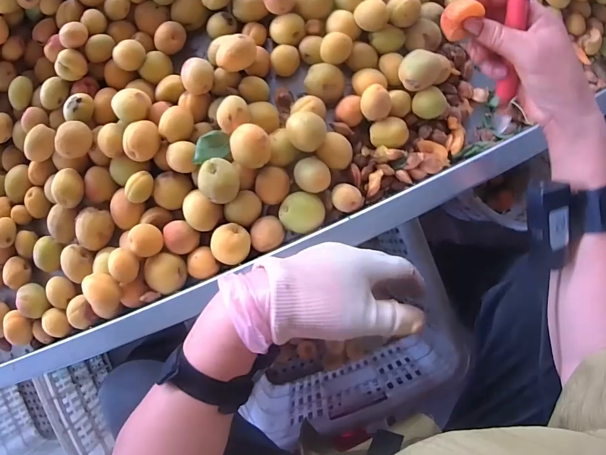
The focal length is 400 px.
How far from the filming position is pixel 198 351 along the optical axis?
0.257 meters

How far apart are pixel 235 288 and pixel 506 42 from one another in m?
0.263

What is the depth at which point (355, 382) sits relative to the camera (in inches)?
26.12

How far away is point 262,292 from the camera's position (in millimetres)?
257

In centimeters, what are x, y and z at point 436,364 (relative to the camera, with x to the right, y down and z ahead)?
(21.2, 22.7, 59.2)

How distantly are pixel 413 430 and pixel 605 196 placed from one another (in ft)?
1.236

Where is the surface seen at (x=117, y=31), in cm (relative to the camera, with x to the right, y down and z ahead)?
(-21.7, -21.8, 37.9)

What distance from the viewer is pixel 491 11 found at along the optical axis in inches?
10.03

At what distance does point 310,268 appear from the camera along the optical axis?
0.270 meters

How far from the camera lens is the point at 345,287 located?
26.8cm

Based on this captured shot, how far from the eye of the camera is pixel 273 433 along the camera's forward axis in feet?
1.903

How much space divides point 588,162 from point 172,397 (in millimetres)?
353

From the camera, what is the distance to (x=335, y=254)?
285mm

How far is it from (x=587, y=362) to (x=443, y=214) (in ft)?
1.665

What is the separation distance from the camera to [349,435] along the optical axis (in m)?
0.503

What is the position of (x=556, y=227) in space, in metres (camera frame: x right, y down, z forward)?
(0.186, 0.004, 0.251)
